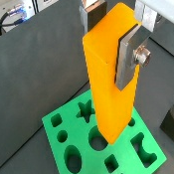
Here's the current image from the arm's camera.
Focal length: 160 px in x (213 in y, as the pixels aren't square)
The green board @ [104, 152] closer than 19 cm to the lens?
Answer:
Nope
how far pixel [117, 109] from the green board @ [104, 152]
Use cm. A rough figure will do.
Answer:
Roughly 20 cm
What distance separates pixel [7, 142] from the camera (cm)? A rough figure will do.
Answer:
Roughly 41 cm
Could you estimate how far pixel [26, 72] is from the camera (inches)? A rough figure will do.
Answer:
Roughly 17 in
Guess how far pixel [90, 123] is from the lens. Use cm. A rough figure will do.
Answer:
Roughly 40 cm
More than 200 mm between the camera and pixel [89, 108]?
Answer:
Yep
